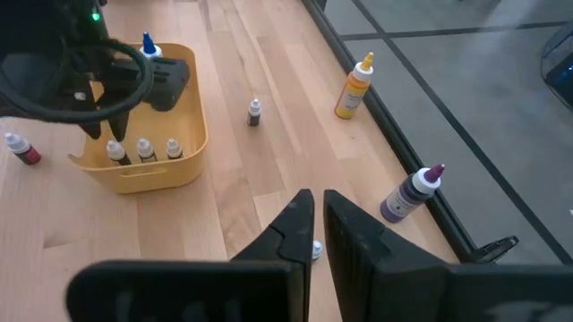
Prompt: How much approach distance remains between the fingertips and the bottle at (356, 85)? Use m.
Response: 0.354m

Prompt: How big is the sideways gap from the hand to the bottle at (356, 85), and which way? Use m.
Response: right 0.097m

